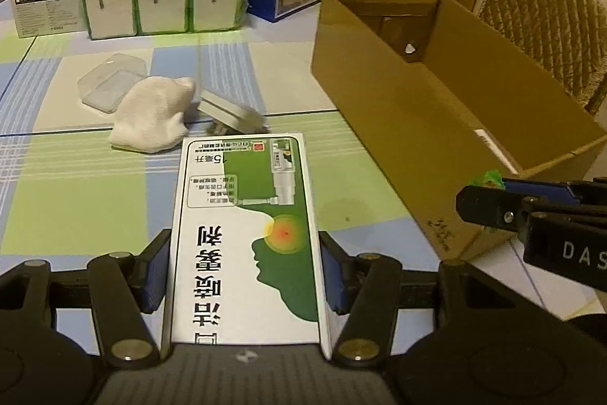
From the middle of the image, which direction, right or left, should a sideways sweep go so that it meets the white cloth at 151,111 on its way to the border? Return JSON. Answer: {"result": "left"}
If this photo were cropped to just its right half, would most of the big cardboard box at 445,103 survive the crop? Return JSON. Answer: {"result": "yes"}
